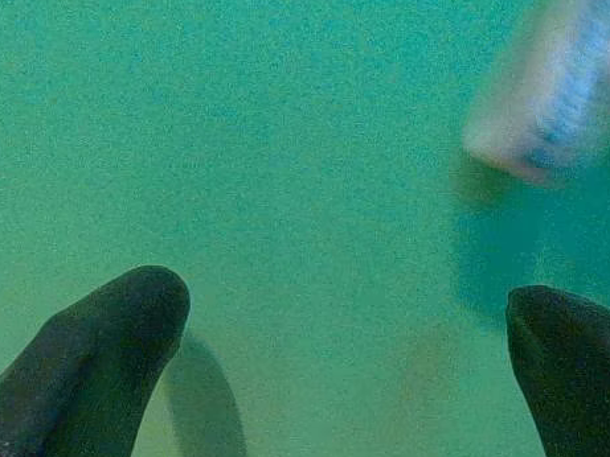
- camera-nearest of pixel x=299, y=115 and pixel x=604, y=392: pixel x=604, y=392
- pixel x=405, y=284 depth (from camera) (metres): 0.156
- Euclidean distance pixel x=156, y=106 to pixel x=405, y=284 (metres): 0.084
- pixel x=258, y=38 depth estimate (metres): 0.119
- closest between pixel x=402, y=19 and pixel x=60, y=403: pixel x=60, y=403
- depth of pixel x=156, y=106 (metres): 0.119
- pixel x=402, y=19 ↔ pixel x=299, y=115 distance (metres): 0.032
